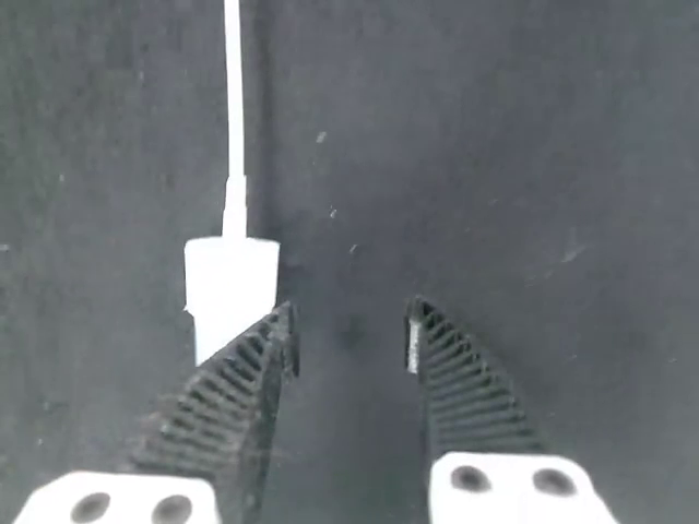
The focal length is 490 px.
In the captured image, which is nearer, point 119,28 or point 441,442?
point 441,442

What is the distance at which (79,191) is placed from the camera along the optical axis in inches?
5.28

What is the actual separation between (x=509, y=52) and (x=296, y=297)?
9.6cm

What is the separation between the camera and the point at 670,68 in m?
0.156

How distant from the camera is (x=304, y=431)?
151 millimetres

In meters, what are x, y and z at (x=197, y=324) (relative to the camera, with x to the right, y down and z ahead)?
(-0.041, 0.019, 0.138)

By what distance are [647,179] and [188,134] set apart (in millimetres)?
141

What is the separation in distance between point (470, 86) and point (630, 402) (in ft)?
0.380

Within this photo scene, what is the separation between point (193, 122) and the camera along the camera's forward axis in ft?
0.449

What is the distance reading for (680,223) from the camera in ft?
0.529

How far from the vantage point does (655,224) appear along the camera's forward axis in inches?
6.30

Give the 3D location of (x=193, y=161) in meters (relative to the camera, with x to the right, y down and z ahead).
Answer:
(-0.041, -0.026, 0.138)

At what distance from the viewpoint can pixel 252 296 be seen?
0.450 ft

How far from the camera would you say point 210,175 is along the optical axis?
0.139 m

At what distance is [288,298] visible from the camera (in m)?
0.146

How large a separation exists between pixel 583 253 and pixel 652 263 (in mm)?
25

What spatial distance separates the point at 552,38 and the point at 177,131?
0.370 ft

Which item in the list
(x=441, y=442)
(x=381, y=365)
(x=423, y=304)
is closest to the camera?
(x=441, y=442)

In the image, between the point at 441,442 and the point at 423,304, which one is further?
the point at 423,304

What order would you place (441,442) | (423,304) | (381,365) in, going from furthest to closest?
1. (381,365)
2. (423,304)
3. (441,442)

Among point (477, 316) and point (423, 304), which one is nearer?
point (423, 304)

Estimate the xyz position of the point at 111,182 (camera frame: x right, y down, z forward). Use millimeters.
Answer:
(-63, -20, 135)

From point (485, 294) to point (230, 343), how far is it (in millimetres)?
83
